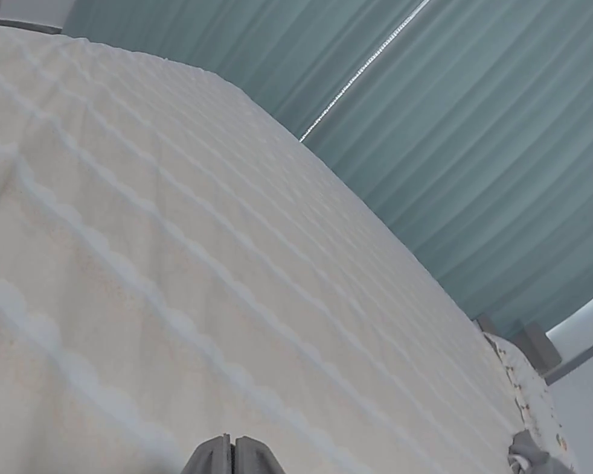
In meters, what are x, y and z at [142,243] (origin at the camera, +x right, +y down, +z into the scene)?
(-0.118, 0.003, 0.225)

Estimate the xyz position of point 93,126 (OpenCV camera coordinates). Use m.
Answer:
(-0.215, -0.129, 0.293)

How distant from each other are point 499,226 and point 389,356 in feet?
4.61

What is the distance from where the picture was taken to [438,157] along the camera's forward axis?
4.707 ft

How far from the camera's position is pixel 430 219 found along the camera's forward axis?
1.53 m

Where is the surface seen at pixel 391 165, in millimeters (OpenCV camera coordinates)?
(447, -339, 1490)

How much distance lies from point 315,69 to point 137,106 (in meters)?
1.20

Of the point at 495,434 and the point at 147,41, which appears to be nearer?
the point at 495,434

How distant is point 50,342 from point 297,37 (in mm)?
1602

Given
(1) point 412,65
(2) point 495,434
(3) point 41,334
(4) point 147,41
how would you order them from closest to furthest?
(3) point 41,334 < (2) point 495,434 < (1) point 412,65 < (4) point 147,41

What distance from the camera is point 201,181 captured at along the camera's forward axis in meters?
0.37

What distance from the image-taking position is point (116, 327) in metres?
0.16

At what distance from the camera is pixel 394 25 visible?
1285 mm

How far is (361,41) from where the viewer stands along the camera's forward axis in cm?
133.6

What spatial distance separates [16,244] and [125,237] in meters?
0.08

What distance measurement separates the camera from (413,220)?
154.8cm

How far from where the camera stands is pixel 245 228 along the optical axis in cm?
36.4

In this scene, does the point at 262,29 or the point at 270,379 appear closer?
the point at 270,379

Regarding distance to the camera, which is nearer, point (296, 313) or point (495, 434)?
point (296, 313)

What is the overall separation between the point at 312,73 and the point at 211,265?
1.40 meters

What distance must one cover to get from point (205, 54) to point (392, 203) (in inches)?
46.77

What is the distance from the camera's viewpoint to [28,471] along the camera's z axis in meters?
0.08

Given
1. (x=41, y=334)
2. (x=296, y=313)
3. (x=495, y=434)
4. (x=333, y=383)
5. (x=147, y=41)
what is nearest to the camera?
(x=41, y=334)
